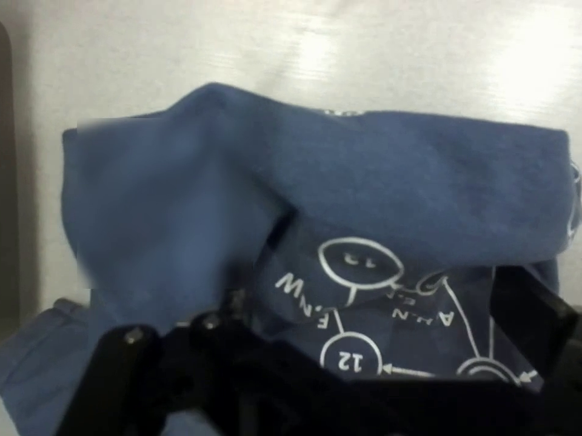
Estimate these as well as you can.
For this photo, is the surface at [313, 49] or the surface at [563, 305] closer to the camera?
The surface at [563, 305]

How much farther into the scene does the surface at [6, 84] lie than the surface at [558, 368] (mm)?
Around 164 mm

State how much farther from the camera the surface at [387, 55] is than the surface at [391, 187]. Report lengths in mm.
Around 89 mm

